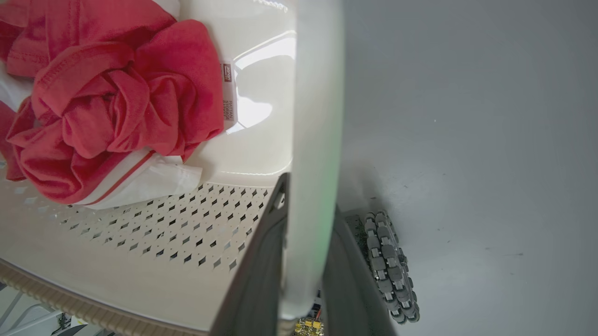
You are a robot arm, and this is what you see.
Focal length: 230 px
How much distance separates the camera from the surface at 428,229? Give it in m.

0.481

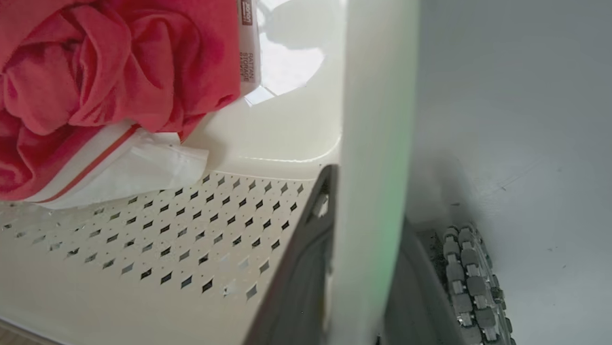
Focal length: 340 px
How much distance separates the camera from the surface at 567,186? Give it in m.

0.406

